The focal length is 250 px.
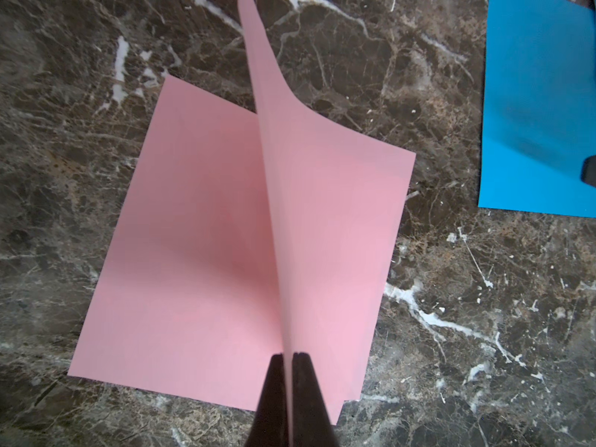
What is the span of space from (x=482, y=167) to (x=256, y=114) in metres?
0.199

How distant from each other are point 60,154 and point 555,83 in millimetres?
409

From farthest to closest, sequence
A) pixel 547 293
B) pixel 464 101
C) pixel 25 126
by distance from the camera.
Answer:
pixel 547 293
pixel 464 101
pixel 25 126

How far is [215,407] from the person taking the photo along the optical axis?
6.79 inches

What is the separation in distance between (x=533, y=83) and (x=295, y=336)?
30.1 centimetres

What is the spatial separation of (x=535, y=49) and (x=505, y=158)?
0.102m

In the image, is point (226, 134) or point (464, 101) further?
point (464, 101)

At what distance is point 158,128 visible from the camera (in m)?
0.161

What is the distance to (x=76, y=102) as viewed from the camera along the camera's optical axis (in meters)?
0.149

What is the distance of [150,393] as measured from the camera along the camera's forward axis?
0.531ft

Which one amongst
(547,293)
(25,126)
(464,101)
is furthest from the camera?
(547,293)

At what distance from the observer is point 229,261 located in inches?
6.94

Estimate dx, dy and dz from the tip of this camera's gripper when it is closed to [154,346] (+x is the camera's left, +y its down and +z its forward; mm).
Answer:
(92, 26, 67)

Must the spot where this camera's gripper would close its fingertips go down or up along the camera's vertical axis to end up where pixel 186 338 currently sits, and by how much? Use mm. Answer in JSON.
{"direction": "down", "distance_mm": 23}

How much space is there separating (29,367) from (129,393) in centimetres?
5.9

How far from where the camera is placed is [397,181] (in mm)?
207

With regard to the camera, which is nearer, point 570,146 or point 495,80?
point 495,80

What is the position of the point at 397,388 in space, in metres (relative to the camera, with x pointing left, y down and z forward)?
(-0.082, 0.128, 0.209)

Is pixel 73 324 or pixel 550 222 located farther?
pixel 550 222

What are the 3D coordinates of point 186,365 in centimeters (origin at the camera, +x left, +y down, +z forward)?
(7.6, 9.1, 16.7)

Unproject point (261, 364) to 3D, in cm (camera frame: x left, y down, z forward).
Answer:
(2.7, 9.5, 18.0)

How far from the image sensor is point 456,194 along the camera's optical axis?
0.222 meters

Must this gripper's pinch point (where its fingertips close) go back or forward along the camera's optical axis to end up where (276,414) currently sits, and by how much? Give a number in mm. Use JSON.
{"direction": "back", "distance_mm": 29}

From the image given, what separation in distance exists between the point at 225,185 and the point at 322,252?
85 millimetres

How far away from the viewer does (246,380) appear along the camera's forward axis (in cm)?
17.8

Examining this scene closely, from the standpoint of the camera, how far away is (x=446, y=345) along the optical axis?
221 mm

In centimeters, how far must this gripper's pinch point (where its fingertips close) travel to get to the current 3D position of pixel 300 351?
9.9
